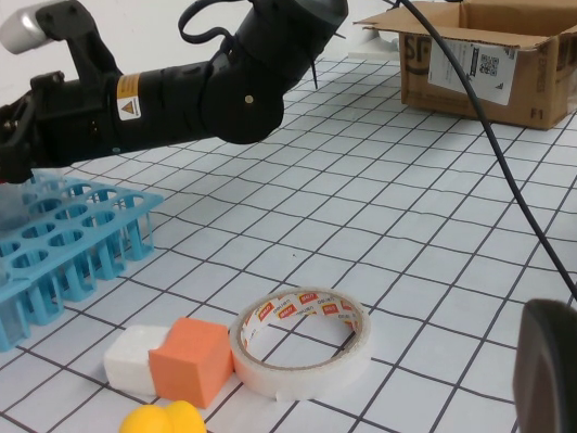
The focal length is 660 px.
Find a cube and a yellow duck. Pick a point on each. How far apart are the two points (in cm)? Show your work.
Cube: at (192, 365), depth ~ 37.6 cm
Yellow duck: at (180, 417), depth ~ 34.4 cm
Offset in the image plane ~ 1.8 cm
Depth offset = 37.6 - 34.4 = 3.2 cm
Distance = sqrt(offset in the image plane**2 + depth offset**2) = sqrt(1.8**2 + 3.2**2) = 3.7 cm
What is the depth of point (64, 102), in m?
0.479
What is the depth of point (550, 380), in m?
0.091
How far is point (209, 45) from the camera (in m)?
1.022
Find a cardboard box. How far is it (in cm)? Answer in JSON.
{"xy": [542, 42], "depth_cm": 68.8}
